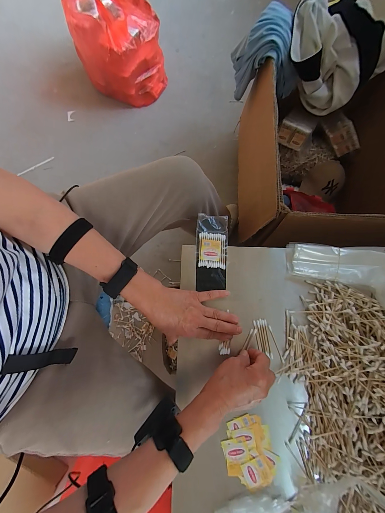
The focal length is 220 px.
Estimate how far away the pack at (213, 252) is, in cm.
45.4
